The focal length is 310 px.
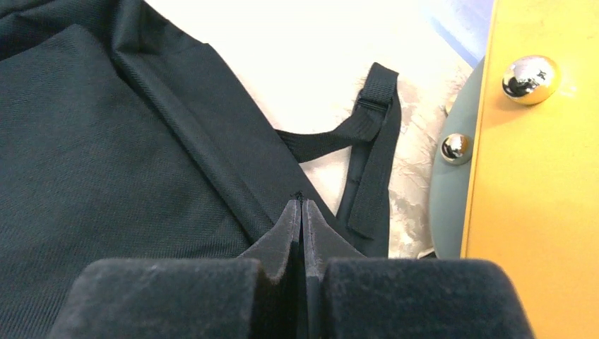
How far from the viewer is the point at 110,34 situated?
0.156m

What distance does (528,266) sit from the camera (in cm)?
15.3

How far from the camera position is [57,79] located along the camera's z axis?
0.132 m

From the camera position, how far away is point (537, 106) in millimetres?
175

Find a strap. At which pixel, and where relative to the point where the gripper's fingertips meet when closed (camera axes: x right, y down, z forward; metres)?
(371, 162), offset (0.056, -0.025, 0.104)

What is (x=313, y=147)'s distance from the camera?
0.226 metres

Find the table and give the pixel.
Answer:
(282, 63)

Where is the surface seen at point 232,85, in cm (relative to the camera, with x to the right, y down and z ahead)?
(-4.8, -5.9, 20.1)

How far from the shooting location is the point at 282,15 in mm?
283

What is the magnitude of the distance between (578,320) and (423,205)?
14.3 cm

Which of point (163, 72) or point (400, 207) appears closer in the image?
point (163, 72)

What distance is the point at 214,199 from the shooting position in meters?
0.154

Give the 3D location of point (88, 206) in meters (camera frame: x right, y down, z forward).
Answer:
(-0.094, 0.014, 0.131)

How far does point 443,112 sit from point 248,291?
12.47 inches

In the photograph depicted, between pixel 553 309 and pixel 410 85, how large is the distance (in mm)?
221

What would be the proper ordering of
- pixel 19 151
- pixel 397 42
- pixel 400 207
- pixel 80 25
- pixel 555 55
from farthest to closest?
pixel 397 42, pixel 400 207, pixel 555 55, pixel 80 25, pixel 19 151

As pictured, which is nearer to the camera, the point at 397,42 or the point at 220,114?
the point at 220,114

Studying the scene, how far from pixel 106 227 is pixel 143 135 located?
0.151 feet

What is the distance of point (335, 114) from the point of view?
271mm

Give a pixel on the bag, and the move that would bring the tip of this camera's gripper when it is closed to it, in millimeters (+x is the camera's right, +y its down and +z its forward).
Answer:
(107,156), offset (-89, -24, -10)
